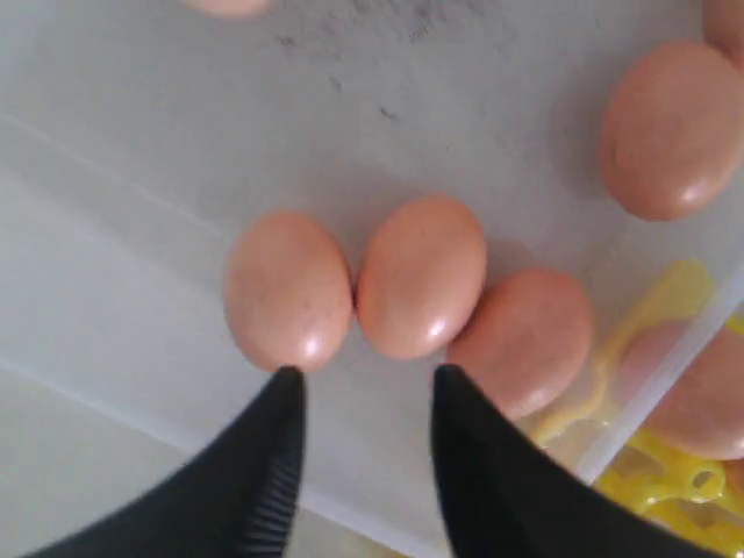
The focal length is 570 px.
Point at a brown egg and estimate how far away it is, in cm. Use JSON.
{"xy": [672, 127], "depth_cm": 17.1}
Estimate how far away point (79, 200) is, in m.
0.21
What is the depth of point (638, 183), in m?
0.18
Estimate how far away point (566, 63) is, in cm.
20.7
